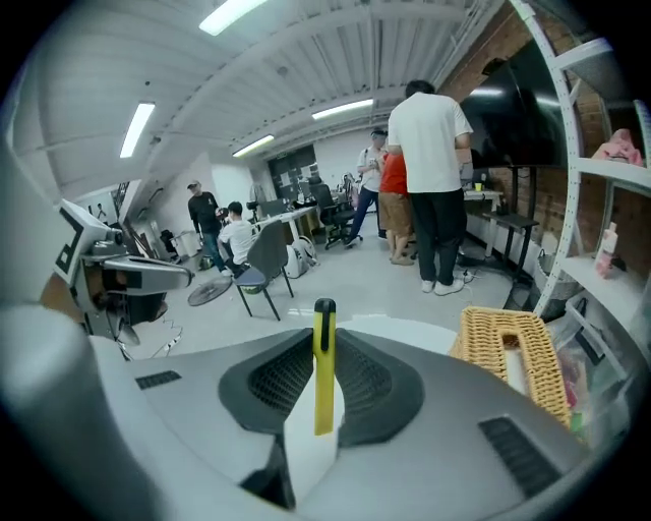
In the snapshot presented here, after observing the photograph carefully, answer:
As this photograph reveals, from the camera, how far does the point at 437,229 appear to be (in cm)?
102.6

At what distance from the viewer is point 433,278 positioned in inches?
47.80

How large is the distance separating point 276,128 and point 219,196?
2.258 m

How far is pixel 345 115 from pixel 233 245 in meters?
4.155

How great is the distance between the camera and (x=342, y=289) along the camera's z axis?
1.587m

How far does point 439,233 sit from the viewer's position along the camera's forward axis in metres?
1.023

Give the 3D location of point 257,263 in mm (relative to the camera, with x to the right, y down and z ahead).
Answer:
(-490, 32, 1043)

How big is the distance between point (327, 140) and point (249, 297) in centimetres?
501.5

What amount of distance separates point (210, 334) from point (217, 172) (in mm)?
4036

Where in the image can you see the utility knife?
(322,362)

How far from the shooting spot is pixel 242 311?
154.9cm

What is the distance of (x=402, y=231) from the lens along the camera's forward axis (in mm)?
1610

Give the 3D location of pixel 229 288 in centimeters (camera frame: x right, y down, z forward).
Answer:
(-150.0, 46.4, 212.6)

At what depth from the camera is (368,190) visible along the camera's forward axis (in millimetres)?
2142

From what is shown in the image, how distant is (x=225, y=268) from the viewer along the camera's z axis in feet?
8.577

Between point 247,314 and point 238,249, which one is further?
point 238,249

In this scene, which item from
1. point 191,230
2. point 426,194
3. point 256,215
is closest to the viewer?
point 426,194

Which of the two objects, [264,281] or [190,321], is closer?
[264,281]
